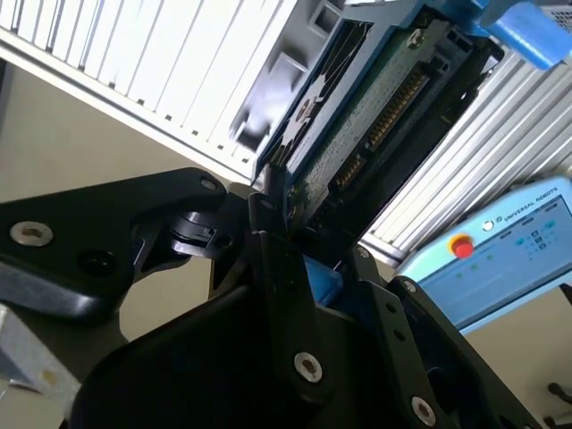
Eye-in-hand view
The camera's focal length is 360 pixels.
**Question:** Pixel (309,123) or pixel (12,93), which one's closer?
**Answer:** pixel (309,123)

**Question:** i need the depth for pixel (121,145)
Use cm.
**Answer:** 134.9

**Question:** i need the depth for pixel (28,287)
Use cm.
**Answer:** 6.1

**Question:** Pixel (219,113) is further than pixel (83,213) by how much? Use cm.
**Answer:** 41.0

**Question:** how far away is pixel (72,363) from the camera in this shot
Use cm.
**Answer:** 5.9

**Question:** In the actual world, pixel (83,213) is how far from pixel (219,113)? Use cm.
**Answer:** 43.5

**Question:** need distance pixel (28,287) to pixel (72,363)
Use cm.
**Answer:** 1.6

